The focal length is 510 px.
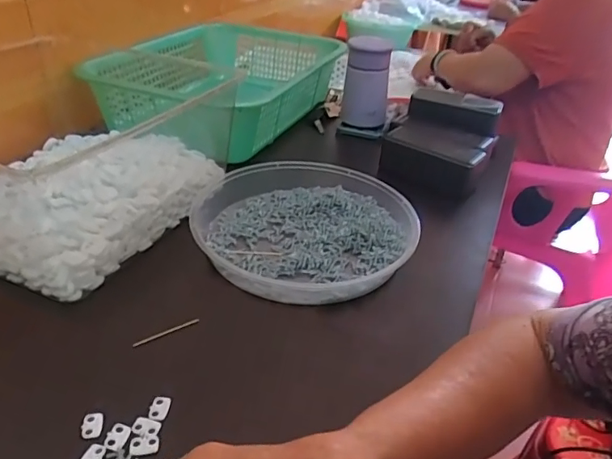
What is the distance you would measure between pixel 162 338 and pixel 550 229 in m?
1.03

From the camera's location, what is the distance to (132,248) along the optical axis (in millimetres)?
502

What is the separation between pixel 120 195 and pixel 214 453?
328mm

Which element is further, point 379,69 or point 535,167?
point 535,167

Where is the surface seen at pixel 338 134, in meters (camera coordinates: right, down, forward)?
(0.052, -0.153, 0.817)

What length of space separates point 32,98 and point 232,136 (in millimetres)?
277

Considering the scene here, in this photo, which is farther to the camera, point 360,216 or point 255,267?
point 360,216

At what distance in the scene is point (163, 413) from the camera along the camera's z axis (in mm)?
363

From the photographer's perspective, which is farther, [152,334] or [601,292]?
[601,292]

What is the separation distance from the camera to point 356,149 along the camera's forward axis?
0.81 meters

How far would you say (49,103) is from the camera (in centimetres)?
70.5

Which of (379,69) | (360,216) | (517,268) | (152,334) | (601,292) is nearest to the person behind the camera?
(152,334)

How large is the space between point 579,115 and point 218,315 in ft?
3.47

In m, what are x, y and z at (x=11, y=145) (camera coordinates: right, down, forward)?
(-0.399, -0.114, 0.686)

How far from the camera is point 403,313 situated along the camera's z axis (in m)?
0.47

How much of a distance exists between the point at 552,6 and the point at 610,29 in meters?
0.16

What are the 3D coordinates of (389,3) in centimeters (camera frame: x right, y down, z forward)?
(30.5, -82.7, 185.0)

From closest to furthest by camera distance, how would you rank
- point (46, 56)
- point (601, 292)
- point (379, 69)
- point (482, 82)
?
point (46, 56) < point (379, 69) < point (482, 82) < point (601, 292)

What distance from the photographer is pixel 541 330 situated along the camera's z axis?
34.6 cm

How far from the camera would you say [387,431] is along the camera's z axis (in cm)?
25.9

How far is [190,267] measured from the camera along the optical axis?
50.1cm

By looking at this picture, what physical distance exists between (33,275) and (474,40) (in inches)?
46.41

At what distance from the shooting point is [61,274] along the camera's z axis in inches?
17.17
